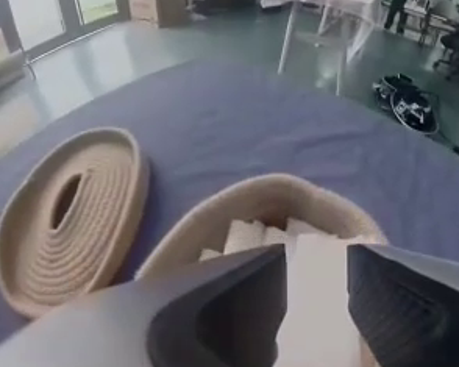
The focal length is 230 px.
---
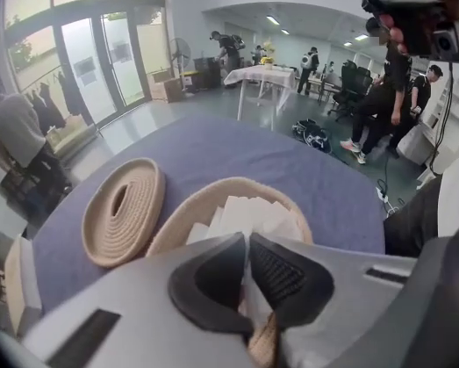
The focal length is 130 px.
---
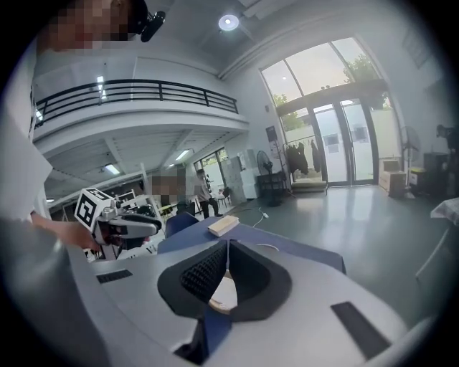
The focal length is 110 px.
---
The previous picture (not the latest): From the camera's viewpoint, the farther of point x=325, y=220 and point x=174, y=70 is point x=174, y=70.
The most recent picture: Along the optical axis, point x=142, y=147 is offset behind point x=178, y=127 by 62 centimeters.
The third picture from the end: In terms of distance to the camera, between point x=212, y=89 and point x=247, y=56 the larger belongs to point x=247, y=56.
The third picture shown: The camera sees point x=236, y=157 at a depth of 377 centimeters.
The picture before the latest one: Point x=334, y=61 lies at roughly 244 centimeters from the camera.
